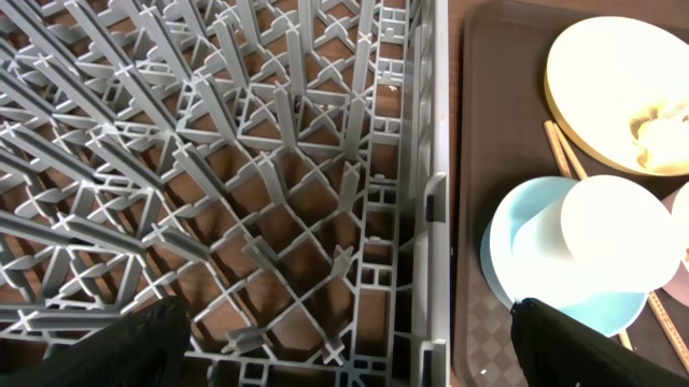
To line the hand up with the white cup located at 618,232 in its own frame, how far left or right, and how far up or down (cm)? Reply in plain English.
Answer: The alignment correction needed for the white cup located at 618,232 in the gripper frame is 16.9 cm right and 4.4 cm down.
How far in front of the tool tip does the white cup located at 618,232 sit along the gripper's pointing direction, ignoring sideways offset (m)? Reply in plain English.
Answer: The forward distance from the fingertips along the approach axis to the white cup located at 618,232 is 0.112 m.
